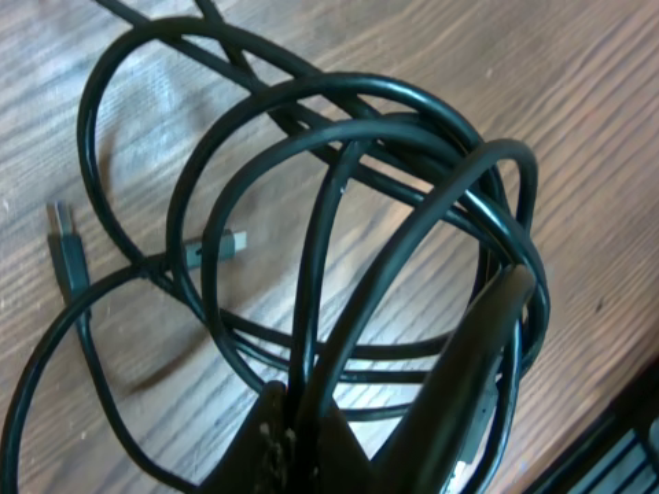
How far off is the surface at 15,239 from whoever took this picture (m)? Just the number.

0.167

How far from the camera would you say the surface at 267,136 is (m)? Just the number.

0.197

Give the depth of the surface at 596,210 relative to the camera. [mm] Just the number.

273

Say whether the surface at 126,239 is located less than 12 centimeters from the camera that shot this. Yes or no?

no

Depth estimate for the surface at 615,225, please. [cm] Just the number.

28.0

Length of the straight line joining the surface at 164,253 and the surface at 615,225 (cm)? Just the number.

26.2

